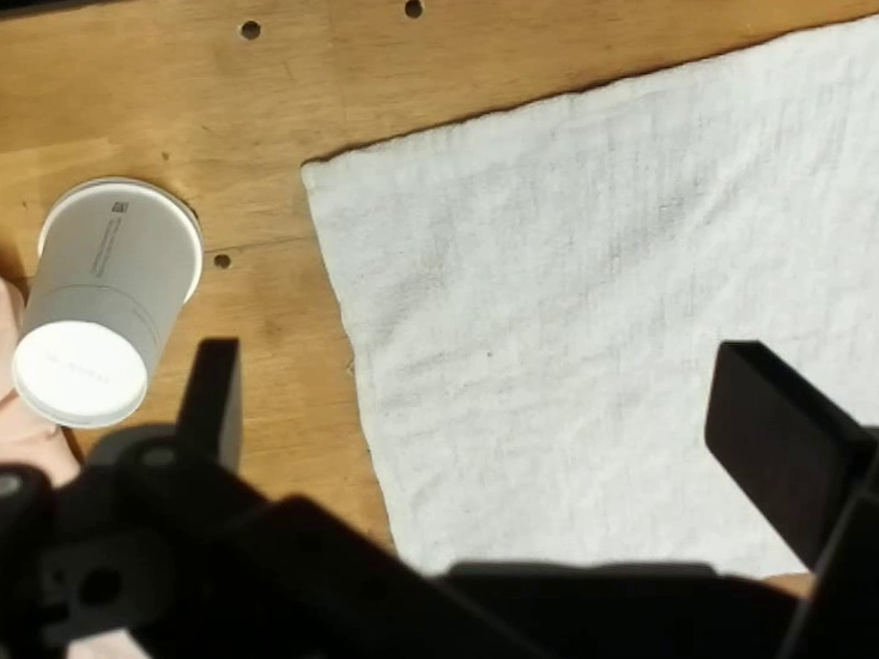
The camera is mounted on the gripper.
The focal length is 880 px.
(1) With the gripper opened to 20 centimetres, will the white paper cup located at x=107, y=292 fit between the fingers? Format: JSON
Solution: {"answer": true}
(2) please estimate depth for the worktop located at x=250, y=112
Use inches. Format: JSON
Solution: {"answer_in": 17.9}
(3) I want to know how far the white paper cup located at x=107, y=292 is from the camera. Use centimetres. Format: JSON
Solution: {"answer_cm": 39.7}
